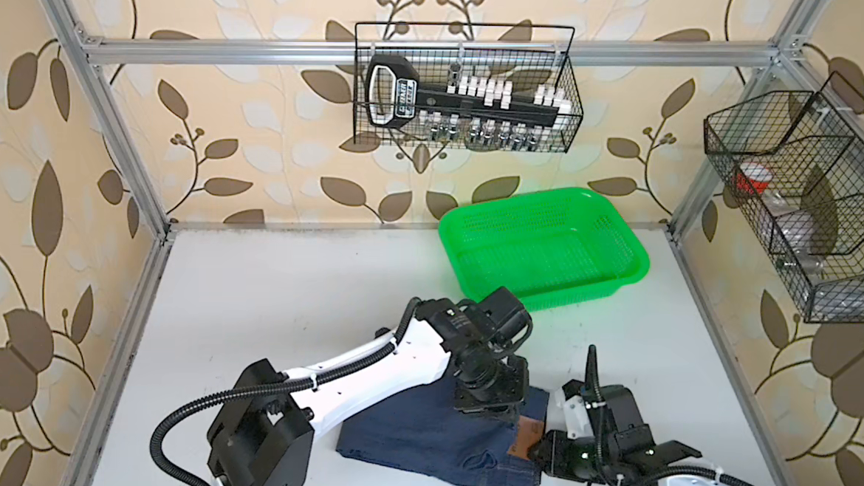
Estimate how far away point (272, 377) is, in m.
0.508
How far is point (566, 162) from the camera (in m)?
1.140
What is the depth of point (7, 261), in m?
0.783
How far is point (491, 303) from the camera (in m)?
0.670
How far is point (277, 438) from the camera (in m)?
0.475
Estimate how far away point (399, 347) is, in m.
0.568
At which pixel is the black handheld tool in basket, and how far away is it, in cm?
(394, 97), 86.7 cm
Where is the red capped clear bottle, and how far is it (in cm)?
(754, 178), 82.4 cm
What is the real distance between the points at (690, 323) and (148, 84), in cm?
113.4
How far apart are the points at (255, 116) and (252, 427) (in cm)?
70.8
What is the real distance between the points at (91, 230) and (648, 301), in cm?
107.7
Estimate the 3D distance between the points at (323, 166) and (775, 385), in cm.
94.7
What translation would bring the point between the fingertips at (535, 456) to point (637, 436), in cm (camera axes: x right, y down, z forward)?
7.8, -8.7, -19.2
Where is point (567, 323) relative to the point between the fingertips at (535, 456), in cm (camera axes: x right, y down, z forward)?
10.9, -20.5, 17.0
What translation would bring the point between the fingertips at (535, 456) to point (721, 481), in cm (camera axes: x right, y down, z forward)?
10.1, -7.9, -33.0
